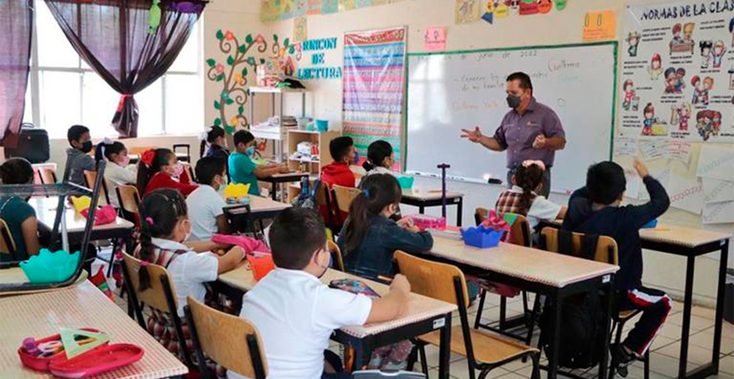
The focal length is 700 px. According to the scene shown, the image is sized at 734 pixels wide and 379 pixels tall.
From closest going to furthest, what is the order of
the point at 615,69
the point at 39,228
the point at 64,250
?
1. the point at 64,250
2. the point at 39,228
3. the point at 615,69

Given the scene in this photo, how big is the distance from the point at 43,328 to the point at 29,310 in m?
0.21

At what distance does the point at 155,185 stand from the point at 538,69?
3191 mm

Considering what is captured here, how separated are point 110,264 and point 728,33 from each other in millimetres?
4619

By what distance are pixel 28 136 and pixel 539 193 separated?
550 centimetres

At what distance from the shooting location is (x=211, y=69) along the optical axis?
8883mm

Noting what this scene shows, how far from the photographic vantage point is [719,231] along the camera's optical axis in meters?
4.65

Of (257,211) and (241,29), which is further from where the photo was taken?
(241,29)

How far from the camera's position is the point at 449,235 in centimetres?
355

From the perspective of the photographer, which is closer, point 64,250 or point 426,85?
point 64,250

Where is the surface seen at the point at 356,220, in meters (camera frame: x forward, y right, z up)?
(3.15, -0.05, -0.14)

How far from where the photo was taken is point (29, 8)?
25.2ft

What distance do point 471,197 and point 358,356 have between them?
15.0 ft

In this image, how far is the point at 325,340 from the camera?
6.68 feet

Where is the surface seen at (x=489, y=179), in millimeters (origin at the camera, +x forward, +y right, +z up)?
(6227, 1092, 90)

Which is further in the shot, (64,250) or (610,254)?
(610,254)

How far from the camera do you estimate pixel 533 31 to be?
19.1 feet

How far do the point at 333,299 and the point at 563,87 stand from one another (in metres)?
4.16

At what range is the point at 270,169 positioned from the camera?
643 cm

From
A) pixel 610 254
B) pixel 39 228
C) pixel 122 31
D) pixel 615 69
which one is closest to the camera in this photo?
pixel 610 254

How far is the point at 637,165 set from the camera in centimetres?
365

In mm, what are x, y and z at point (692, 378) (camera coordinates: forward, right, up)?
(3547, 1650, -961)

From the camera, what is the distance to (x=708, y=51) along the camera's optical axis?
15.4ft
